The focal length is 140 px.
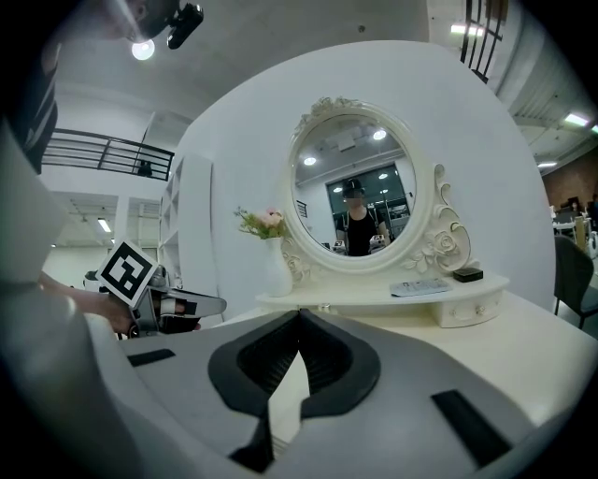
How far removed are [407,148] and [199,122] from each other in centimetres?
276.9

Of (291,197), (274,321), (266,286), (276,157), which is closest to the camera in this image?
(274,321)

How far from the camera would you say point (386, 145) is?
388 millimetres

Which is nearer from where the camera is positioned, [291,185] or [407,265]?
[407,265]

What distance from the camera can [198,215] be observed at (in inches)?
35.35

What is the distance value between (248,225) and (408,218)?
1.708 ft

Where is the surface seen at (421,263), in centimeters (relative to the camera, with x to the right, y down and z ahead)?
(34.0, 6.7, 32.1)

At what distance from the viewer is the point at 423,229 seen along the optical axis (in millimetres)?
312

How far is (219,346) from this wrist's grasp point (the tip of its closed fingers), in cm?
6.2

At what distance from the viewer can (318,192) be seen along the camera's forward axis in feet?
1.711

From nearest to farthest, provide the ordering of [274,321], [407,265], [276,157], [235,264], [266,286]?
[274,321]
[407,265]
[266,286]
[276,157]
[235,264]

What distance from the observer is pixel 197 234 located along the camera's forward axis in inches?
34.42

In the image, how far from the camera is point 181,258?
76.0cm

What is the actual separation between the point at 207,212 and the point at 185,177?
0.328 m

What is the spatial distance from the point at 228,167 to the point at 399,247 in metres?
1.094

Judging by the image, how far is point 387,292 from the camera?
32.3 cm

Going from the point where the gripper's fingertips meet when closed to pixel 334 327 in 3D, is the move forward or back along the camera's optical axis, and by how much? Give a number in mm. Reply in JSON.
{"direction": "back", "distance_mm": 30}

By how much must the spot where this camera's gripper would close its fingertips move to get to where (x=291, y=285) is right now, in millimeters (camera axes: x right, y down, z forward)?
(-21, 108, 368)

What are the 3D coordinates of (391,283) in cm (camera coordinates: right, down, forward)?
(26.8, 12.9, 36.6)

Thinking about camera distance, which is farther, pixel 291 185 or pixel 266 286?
pixel 291 185

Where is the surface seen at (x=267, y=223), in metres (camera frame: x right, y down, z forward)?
(-0.111, -0.055, 0.473)

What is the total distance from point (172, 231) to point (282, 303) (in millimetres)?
1137

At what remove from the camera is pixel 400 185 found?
14.72 inches

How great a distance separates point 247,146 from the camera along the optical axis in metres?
0.788

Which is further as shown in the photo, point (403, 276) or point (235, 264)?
point (235, 264)

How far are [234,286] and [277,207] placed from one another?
572 millimetres

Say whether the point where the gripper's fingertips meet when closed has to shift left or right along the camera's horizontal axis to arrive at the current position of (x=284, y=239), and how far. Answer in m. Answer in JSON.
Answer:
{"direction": "left", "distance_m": 0.054}
